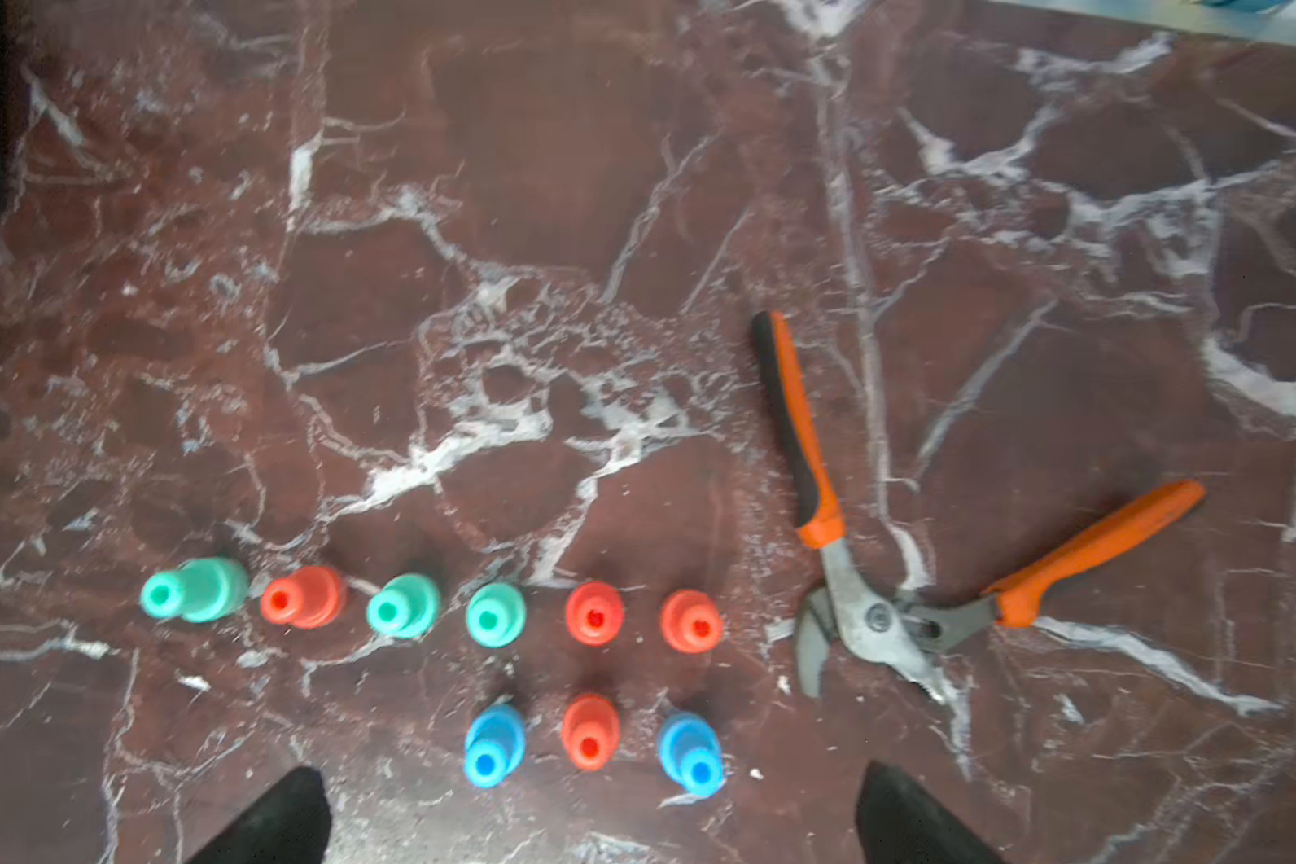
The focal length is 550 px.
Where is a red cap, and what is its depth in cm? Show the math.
Pixel: (303, 598)
Edge pixels: (303, 567), (303, 628)
Size in pixels = 628 - 567 = 61 px
Real size ~ 2.5 cm
Distance = focal length * real size / size in pixels = 550 * 2.5 / 61 = 22.5 cm
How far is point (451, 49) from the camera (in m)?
0.304
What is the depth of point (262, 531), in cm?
26.7
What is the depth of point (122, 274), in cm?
28.3
